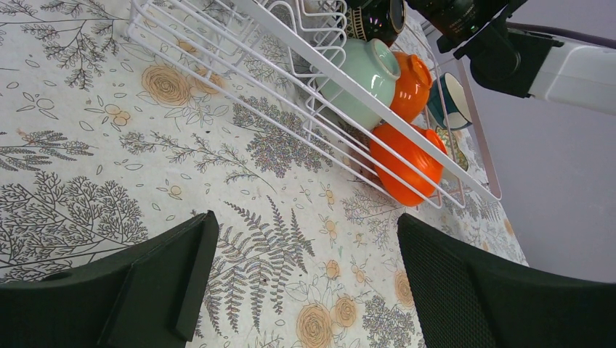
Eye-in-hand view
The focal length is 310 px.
Prompt: Determine the additional camera distance of point column 258, row 110 over point column 206, row 296. Tell me briefly.
Response: I'd say 9.9 cm.

Prompt: Work out which of point column 299, row 185 and point column 568, row 110 is closer to the camera. Tell me briefly.
Response: Point column 299, row 185, it seems.

Prompt: Depth to point column 492, row 17, please. Tell me briefly.
Response: Its depth is about 30.4 cm.

Prompt: What's the depth of point column 258, row 246 in this frame? Tell me briefly.
Response: I'd estimate 25.8 cm.

